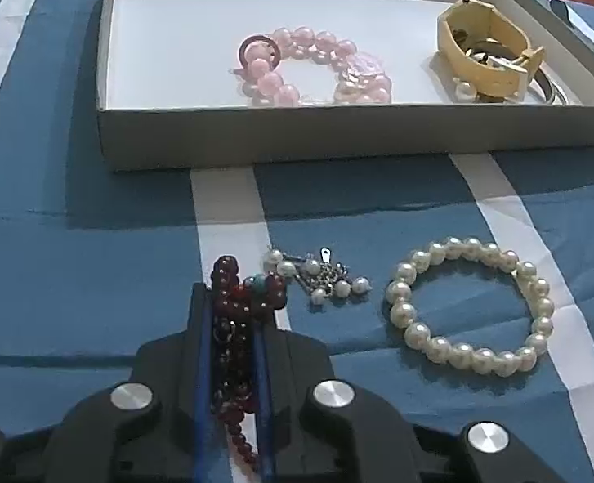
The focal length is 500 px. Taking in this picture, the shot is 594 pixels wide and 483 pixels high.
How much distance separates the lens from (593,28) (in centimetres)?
42.7

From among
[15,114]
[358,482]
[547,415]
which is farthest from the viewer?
[15,114]

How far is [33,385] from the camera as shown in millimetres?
143

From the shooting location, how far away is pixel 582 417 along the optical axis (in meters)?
0.168

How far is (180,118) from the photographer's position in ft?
0.614

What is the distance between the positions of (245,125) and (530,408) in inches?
6.25

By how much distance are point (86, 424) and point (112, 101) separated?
0.201 metres

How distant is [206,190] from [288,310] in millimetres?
64

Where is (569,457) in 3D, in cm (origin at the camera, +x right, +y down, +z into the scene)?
(10.4, 8.3, 15.7)

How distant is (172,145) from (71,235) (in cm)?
5.5

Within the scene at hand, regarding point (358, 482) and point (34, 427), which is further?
point (34, 427)

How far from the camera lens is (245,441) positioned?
146 mm

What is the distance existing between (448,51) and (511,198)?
0.108 meters

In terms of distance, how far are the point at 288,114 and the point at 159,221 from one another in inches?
2.64

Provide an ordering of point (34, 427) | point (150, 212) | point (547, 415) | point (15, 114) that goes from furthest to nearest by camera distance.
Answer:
1. point (15, 114)
2. point (150, 212)
3. point (547, 415)
4. point (34, 427)

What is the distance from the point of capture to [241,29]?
0.962 feet

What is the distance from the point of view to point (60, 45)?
0.851ft

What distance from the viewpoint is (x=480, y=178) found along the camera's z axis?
24.0cm

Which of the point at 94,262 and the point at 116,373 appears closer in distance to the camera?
the point at 116,373

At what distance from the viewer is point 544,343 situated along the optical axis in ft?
0.584

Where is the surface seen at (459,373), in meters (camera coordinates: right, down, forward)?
(0.060, 0.049, 0.174)

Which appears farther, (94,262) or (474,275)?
(474,275)

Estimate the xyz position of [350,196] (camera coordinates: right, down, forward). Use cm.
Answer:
(2.3, -1.9, 21.9)
